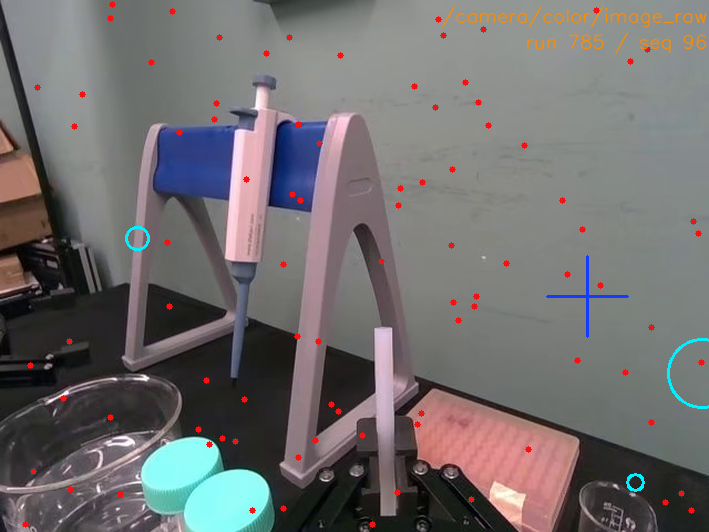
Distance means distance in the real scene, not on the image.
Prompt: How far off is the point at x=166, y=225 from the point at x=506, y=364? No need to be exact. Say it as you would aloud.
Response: nine hundred seventy-four millimetres

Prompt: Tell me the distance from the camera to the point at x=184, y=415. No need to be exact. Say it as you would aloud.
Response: four hundred twenty-six millimetres

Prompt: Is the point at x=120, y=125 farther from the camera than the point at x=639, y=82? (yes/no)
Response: yes

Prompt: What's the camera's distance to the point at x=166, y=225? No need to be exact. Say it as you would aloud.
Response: one thousand two hundred twenty-one millimetres

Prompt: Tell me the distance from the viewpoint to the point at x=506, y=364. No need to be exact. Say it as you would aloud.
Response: seven hundred fourteen millimetres

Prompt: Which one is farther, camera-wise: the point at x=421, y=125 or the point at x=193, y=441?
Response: the point at x=421, y=125

